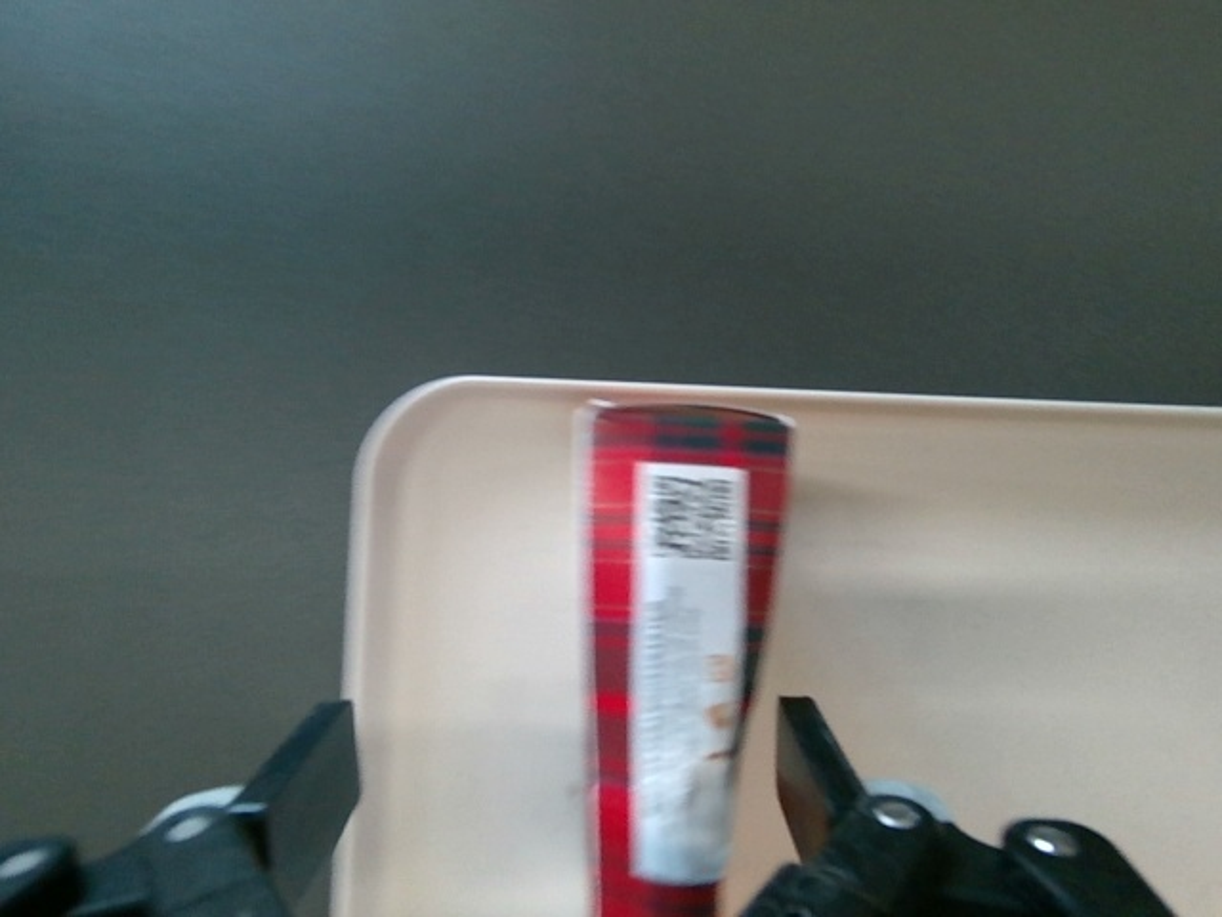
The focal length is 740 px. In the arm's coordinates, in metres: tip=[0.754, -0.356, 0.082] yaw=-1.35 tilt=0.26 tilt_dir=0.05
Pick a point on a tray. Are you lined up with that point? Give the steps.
Tray: pixel (955, 574)
Spot straight below the gripper: (567, 656)
Offset right in the picture ≈ 0.127 m
Offset up in the picture ≈ 0.023 m
Picture right, in the arm's axes = (cos(yaw), sin(yaw)) = (cos(-1.35), sin(-1.35)) = (0.219, -0.976)
Picture up, in the arm's axes = (-sin(yaw), cos(yaw)) = (0.976, 0.219)
Move = offset right · picture right + offset up · picture up = 0.127 · (0.219, -0.976) + 0.023 · (0.976, 0.219) = (0.050, -0.119) m
Target = tip + move = (0.754, -0.356) + (0.050, -0.119) = (0.804, -0.475) m
Distance to move = √(0.050² + (-0.119)²) = 0.129 m
Lined up (within 0.02 m)? 0.129 ≥ 0.02, so no
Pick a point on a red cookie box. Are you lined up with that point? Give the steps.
Red cookie box: pixel (678, 650)
Spot straight below the gripper: (567, 656)
Offset right in the picture ≈ 0.022 m
Offset up in the picture ≈ 0.017 m
Picture right, in the arm's axes = (cos(yaw), sin(yaw)) = (cos(-1.35), sin(-1.35)) = (0.219, -0.976)
Picture up, in the arm's axes = (-sin(yaw), cos(yaw)) = (0.976, 0.219)
Move = offset right · picture right + offset up · picture up = 0.022 · (0.219, -0.976) + 0.017 · (0.976, 0.219) = (0.021, -0.018) m
Target = tip + move = (0.754, -0.356) + (0.021, -0.018) = (0.775, -0.374) m
Distance to move = √(0.021² + (-0.018)²) = 0.028 m
Lined up (within 0.02 m)? 0.028 ≥ 0.02, so no
